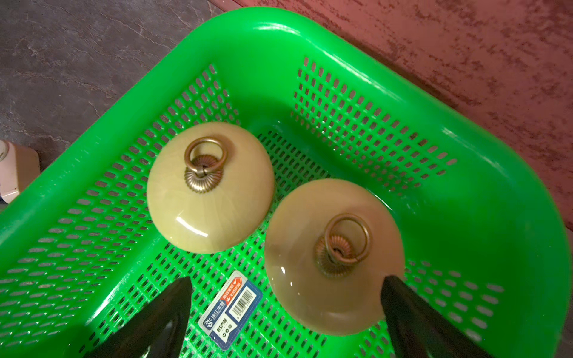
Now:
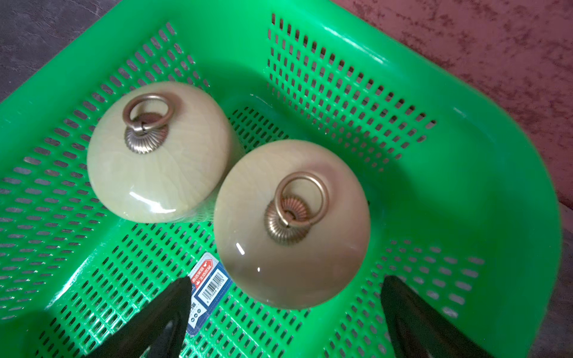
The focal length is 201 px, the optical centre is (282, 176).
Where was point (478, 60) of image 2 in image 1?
[504, 102]
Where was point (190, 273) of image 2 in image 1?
[220, 290]
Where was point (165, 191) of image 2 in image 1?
[221, 226]
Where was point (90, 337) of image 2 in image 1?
hidden
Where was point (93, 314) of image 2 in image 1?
hidden
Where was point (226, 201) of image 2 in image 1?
[276, 239]
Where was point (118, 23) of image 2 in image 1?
[174, 64]
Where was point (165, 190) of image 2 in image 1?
[220, 225]
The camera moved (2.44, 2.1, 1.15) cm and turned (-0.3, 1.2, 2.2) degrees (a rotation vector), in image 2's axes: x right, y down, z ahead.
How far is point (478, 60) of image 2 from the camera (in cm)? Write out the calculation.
In image 1: (504, 102)
Lens distortion: small, but non-square pixels can throw off triangulation
Estimated depth ≈ 16.5 cm
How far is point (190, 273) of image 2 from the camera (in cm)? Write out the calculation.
In image 1: (220, 290)
Lens distortion: small, but non-square pixels can throw off triangulation
Estimated depth ≈ 18.1 cm
